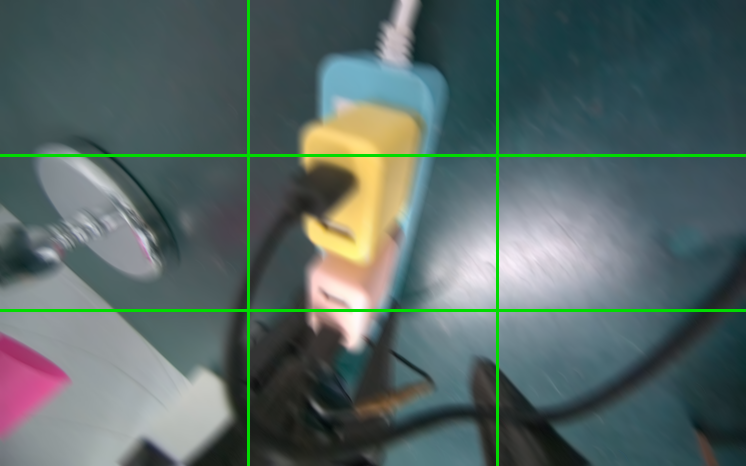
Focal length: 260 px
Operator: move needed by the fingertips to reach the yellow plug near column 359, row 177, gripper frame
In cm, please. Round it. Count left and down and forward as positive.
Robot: +1, -6, +2
